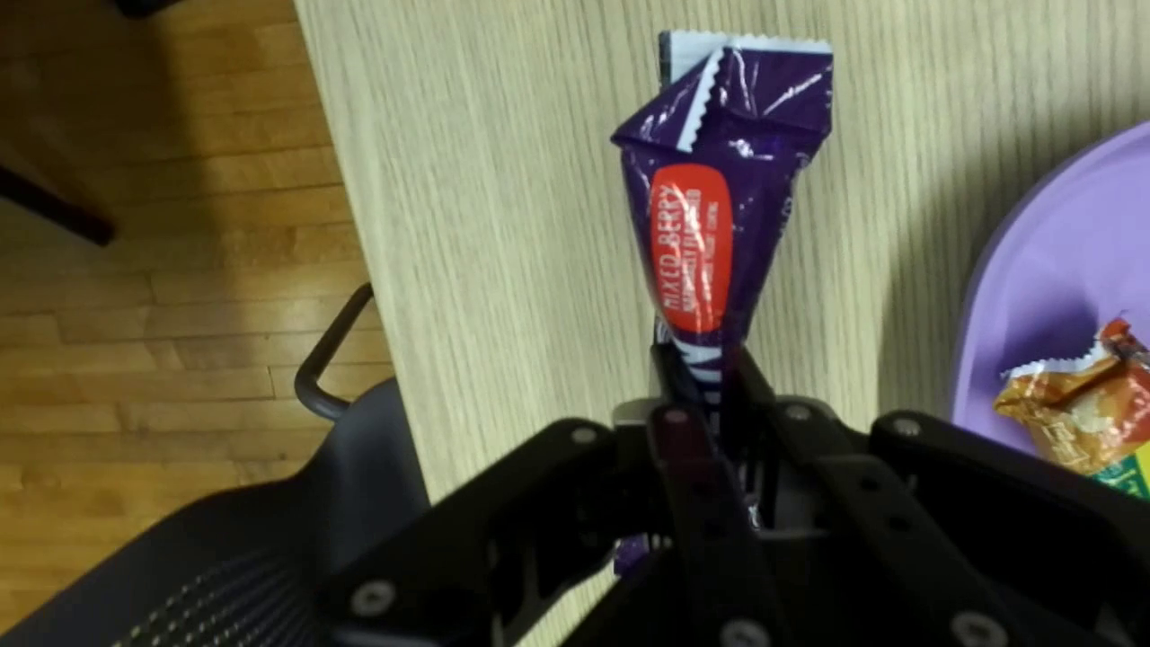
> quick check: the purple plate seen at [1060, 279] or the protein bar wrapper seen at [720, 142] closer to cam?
The protein bar wrapper.
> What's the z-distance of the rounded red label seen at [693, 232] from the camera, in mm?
The camera is 137mm from the rounded red label seen at [693, 232].
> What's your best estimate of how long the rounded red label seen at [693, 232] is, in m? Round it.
0.04m or so.
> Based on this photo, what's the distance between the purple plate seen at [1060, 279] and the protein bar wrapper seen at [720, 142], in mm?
~151mm
